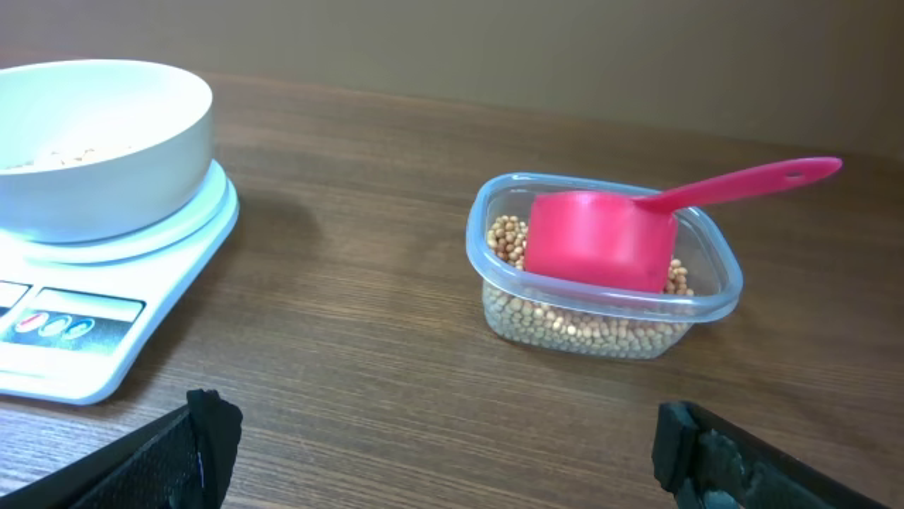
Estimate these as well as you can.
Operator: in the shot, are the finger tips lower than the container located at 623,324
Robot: Yes
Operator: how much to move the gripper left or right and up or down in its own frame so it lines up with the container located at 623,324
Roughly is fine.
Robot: 0.10 m right, 0.08 m down
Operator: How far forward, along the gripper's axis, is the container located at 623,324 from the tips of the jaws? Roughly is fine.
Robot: 0.15 m
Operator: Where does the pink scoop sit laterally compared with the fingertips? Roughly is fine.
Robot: 0.08 m right
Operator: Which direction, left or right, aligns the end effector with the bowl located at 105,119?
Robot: Left
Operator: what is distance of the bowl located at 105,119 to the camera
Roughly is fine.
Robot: 0.35 m
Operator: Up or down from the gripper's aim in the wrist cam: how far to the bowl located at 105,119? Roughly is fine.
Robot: 0.02 m up
